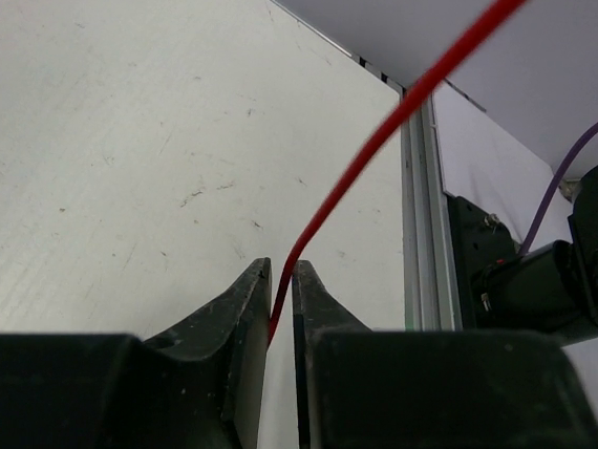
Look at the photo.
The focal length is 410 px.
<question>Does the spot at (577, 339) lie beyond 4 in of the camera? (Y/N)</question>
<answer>Y</answer>
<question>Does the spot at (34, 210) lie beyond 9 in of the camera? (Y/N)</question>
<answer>N</answer>
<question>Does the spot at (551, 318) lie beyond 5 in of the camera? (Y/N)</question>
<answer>Y</answer>
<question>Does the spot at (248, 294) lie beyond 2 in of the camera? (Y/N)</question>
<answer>Y</answer>
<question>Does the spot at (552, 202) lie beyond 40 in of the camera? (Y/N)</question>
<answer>N</answer>
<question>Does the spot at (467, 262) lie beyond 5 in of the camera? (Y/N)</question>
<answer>Y</answer>
